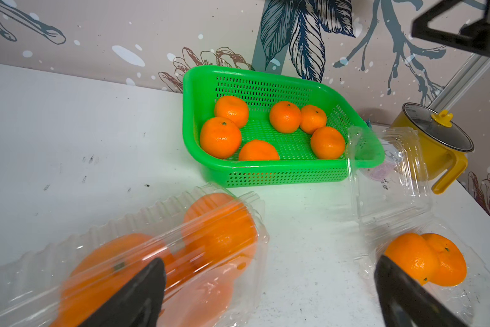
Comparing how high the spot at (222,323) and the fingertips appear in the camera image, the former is lower.
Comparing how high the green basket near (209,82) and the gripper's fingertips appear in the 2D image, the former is higher.
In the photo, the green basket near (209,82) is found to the left of the gripper.
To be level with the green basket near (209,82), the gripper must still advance 40.0 centimetres.
